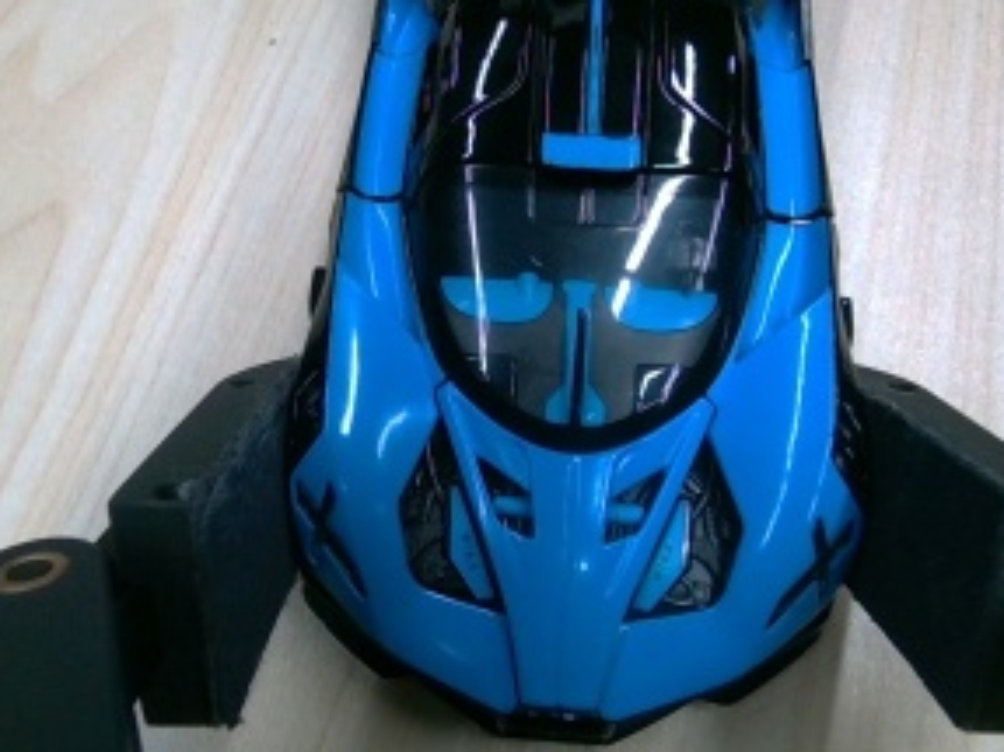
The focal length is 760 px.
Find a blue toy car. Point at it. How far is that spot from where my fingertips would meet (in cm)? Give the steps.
Where the fingertips would meet: pixel (558, 407), depth ≈ 11.4 cm
Blue toy car: pixel (571, 501), depth ≈ 7.5 cm
Ahead = object depth - fingertip depth = 7.5 - 11.4 = -3.9 cm
Right of the fingertips ≈ -0.2 cm
Down from the fingertips ≈ 0.7 cm
Total distance = sqrt(ahead^2 + right^2 + down^2) = sqrt((-3.9)^2 + (-0.2)^2 + 0.7^2) = 4.0 cm
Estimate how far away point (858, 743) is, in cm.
9.7
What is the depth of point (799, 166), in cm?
8.4
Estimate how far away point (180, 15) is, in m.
0.141
